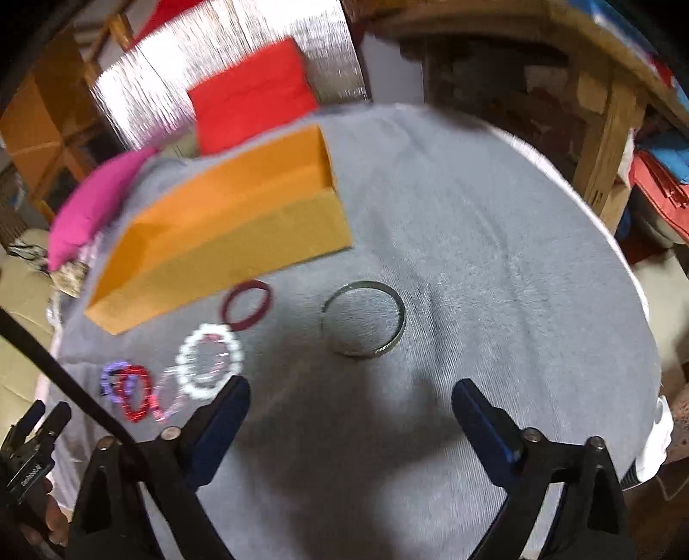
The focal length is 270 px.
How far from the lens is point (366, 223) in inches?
9.70

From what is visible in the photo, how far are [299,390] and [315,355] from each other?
27 mm

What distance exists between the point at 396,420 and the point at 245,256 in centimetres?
16.9

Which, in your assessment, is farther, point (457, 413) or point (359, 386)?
point (359, 386)

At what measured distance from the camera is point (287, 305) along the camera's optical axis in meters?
0.213

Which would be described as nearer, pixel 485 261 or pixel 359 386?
pixel 359 386

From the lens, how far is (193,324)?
22.7 centimetres

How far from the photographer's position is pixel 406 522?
0.364 ft

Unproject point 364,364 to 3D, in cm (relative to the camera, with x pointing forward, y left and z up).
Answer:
(17.1, -1.0, -4.0)

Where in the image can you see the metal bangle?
(363, 318)

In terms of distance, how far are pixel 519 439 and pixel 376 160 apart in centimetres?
34.1

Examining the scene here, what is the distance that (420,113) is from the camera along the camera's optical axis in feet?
1.335

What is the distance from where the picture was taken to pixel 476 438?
0.262 ft

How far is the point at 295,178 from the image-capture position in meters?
0.335

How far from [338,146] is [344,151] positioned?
0.029 metres

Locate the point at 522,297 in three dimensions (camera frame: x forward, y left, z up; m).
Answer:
(0.170, -0.131, 0.004)

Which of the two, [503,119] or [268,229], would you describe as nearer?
[268,229]

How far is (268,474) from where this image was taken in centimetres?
14.0
